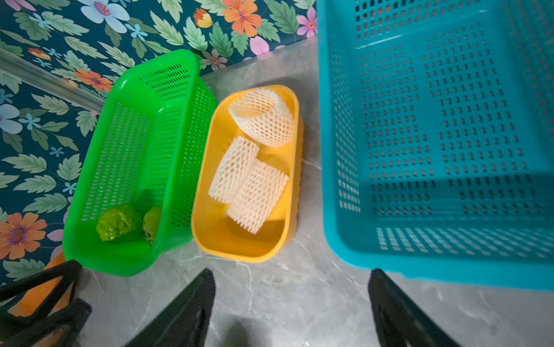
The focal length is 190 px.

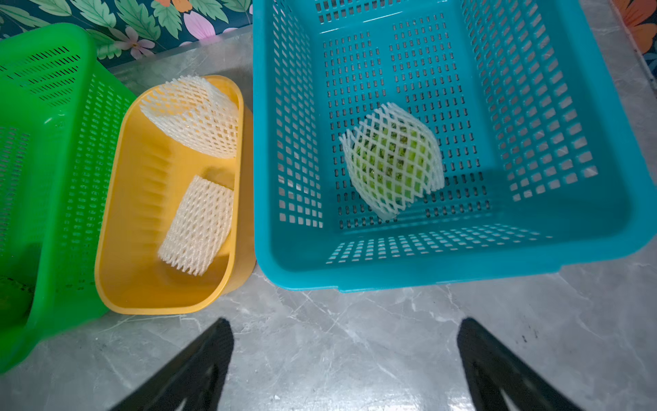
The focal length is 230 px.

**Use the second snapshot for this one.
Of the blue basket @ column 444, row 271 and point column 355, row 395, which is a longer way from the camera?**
point column 355, row 395

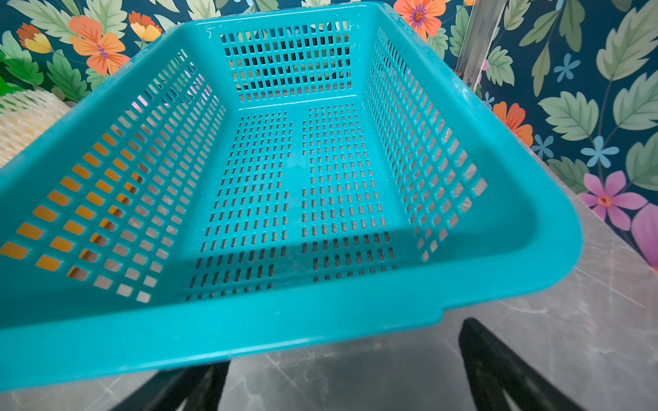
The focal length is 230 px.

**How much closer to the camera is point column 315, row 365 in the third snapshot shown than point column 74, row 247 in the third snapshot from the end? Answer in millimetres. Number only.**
199

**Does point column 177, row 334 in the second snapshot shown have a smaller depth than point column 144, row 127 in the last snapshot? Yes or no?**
no

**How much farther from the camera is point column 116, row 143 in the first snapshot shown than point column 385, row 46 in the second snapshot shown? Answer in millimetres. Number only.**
123

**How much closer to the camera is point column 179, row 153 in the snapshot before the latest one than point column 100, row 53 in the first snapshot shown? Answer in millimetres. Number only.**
138

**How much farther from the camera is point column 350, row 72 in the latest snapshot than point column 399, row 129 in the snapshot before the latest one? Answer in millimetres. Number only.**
124

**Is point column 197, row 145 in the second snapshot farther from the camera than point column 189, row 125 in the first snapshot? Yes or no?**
no

